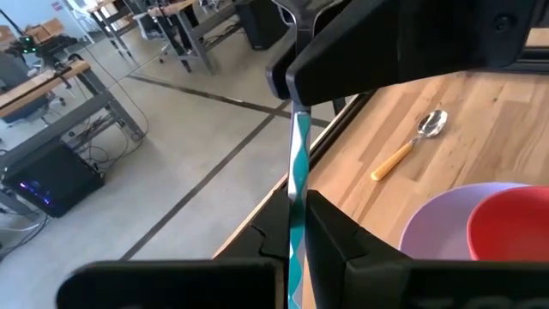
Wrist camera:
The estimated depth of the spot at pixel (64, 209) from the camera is 92.0 inches.
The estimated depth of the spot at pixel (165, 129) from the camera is 111.6 inches.
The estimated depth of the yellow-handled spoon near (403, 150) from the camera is 19.7 inches.
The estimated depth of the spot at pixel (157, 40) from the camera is 189.1 inches.
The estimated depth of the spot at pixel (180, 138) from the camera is 102.9 inches.
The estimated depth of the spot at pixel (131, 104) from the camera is 142.6 inches.
